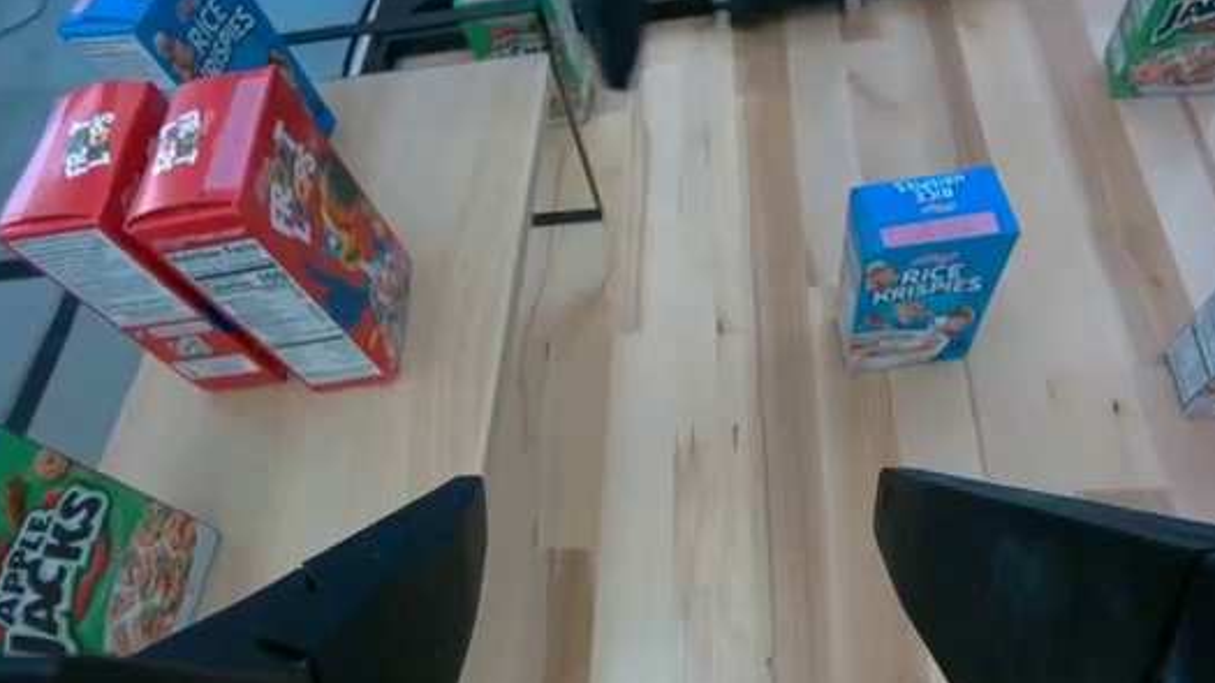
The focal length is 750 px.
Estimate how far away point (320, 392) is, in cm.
35.0
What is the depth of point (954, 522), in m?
0.09
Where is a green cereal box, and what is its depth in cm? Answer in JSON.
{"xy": [1206, 1], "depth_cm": 45.7}
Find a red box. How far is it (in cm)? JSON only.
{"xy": [255, 216], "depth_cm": 25.4}
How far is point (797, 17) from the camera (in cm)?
63.6
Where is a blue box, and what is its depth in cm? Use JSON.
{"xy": [933, 223], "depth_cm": 36.2}
